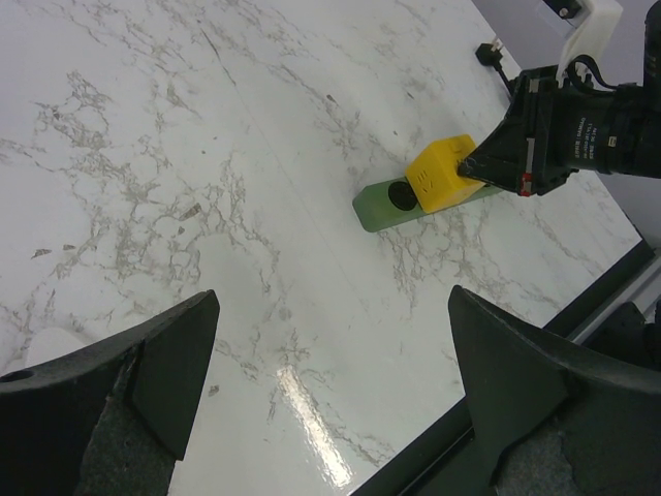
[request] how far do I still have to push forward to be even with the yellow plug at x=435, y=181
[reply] Approximately 249 mm.
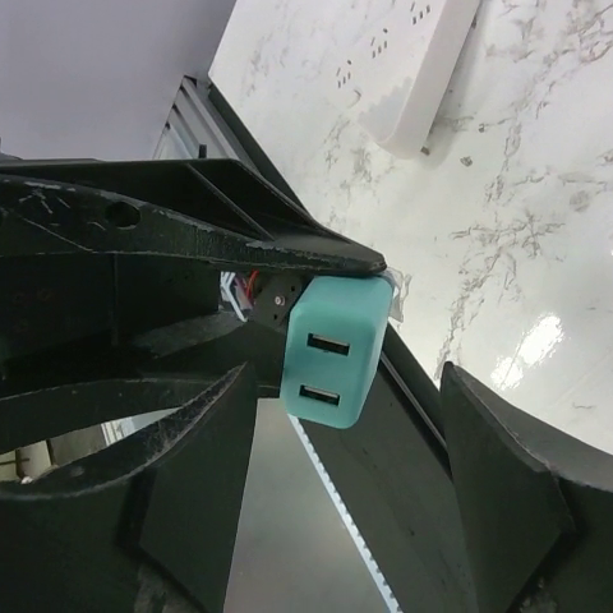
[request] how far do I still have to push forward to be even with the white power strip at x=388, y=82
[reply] Approximately 285 mm.
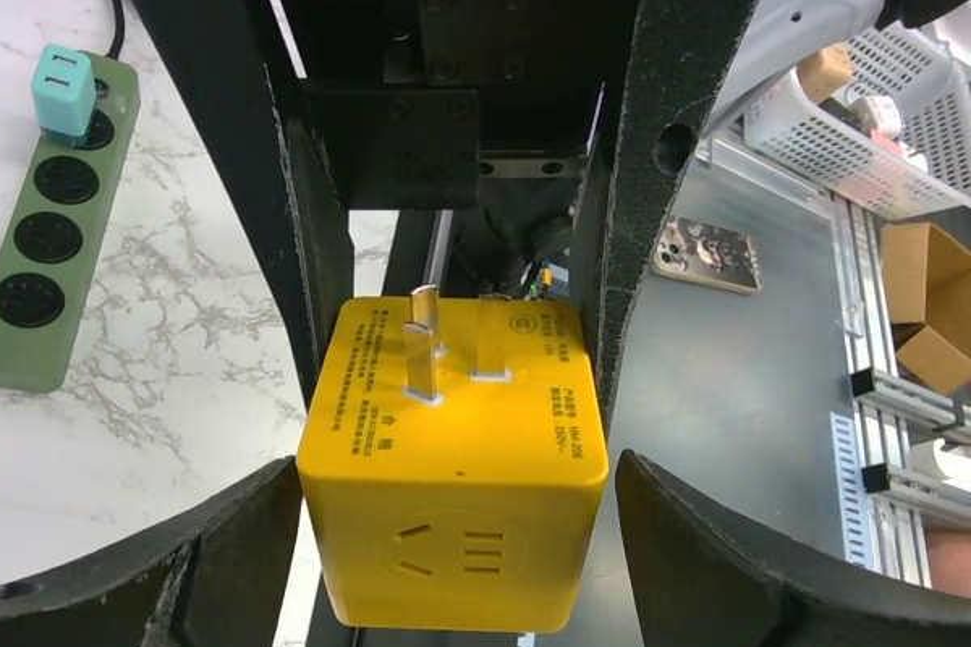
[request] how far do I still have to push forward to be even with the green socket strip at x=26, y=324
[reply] Approximately 186 mm.
